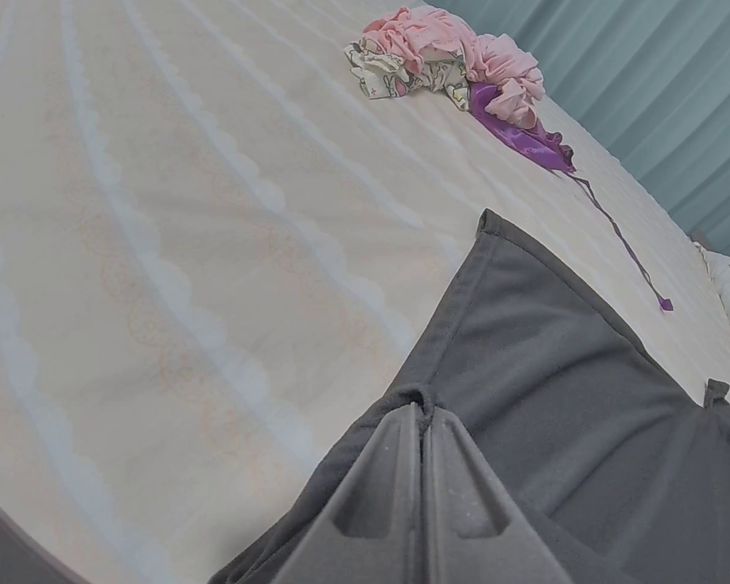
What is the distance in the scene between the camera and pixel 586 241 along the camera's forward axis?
1.095ft

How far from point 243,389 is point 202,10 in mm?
443

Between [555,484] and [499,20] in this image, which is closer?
[555,484]

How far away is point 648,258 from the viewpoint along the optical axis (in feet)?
1.373

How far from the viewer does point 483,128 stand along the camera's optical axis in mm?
400

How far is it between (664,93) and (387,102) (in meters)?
1.428

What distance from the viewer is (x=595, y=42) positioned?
0.865m

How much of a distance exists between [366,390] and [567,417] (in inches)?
5.40

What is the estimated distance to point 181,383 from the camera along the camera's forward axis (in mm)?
123

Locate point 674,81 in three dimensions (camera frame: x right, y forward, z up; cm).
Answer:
(125.2, 72.5, 85.1)

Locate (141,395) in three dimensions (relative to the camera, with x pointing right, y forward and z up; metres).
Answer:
(-0.090, 0.114, -0.043)

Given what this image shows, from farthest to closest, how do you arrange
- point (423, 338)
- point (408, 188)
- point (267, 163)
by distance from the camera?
point (408, 188), point (267, 163), point (423, 338)

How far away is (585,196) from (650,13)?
124.5 centimetres

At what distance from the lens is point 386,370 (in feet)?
0.527

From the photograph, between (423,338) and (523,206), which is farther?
(523,206)

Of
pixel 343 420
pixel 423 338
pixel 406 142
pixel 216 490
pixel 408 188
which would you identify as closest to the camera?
pixel 216 490

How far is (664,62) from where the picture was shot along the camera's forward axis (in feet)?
2.343

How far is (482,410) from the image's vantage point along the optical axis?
0.520 feet

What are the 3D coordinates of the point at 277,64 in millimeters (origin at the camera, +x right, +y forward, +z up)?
(-98, 274, 227)

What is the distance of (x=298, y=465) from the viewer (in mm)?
125

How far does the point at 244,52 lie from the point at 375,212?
9.37 inches

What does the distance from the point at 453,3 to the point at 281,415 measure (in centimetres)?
183.1

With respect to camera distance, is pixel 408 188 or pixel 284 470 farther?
pixel 408 188
